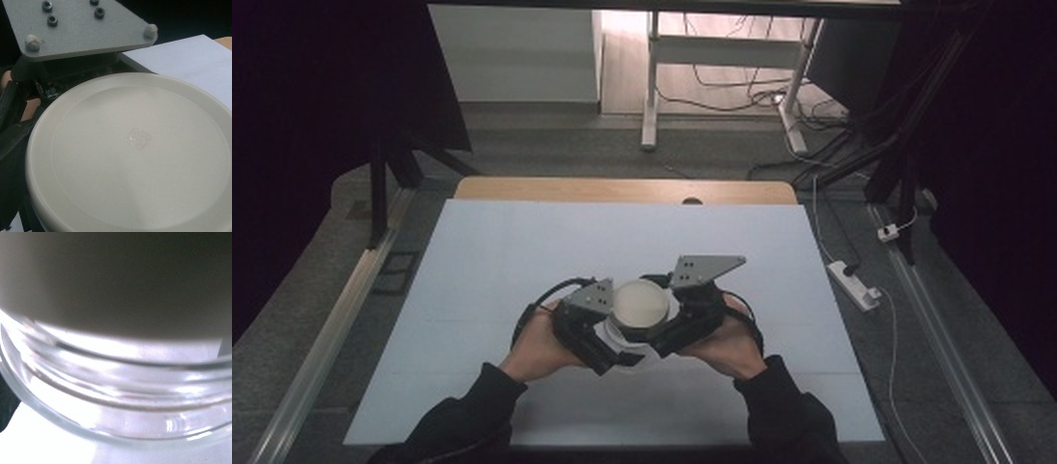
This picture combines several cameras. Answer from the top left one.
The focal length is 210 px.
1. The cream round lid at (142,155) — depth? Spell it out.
seven centimetres
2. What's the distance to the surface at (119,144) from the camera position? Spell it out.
seven centimetres
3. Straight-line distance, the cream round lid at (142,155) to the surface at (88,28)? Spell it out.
six centimetres
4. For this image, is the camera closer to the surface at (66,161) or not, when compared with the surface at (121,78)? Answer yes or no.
yes
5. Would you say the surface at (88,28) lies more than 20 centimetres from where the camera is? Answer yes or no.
no
